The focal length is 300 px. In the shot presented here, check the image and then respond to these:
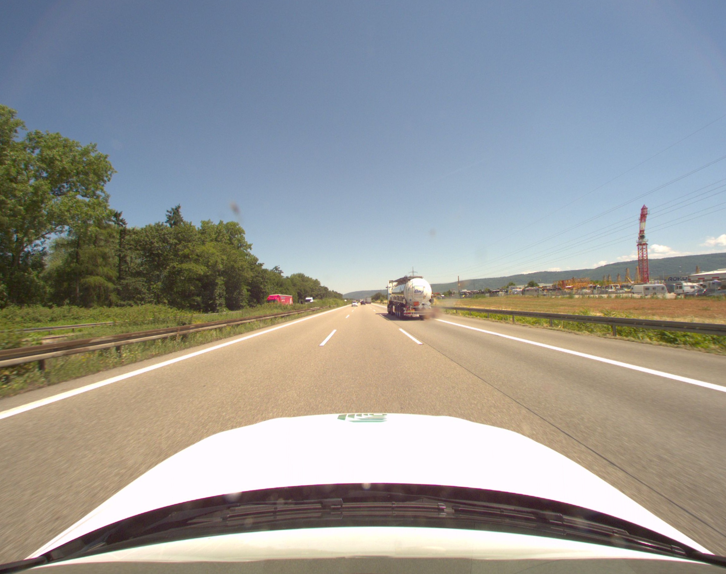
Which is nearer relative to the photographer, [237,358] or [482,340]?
[237,358]

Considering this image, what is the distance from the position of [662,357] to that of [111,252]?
68369 millimetres

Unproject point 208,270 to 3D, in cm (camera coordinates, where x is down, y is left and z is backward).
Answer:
(-292, 2878, -5639)

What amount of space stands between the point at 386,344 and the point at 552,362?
4899mm

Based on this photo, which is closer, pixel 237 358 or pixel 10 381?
pixel 10 381

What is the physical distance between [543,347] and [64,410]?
440 inches

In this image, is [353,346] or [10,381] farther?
[353,346]

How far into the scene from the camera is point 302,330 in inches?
657

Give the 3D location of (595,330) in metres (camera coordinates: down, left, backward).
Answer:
(1.85, -9.91, -13.11)

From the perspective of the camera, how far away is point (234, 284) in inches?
2840

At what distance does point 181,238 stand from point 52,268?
21.5 m

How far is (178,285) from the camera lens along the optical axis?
52.9 m

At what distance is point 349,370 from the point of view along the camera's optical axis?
21.8 feet

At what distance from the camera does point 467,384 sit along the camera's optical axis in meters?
5.38

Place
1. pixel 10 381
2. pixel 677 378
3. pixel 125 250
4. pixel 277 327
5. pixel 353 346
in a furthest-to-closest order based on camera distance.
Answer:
pixel 125 250 > pixel 277 327 > pixel 353 346 > pixel 677 378 > pixel 10 381

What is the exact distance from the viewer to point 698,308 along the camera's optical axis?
22.7 m

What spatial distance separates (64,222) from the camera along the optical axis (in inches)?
1567

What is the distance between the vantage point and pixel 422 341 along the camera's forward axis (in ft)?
36.2

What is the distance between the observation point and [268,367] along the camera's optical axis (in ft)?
23.4

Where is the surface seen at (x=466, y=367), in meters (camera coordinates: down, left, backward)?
(1.79, -2.32, -6.85)

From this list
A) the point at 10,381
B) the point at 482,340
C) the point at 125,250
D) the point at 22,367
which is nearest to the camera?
the point at 10,381

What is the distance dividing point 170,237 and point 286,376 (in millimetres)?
57695

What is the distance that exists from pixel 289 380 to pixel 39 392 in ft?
14.4
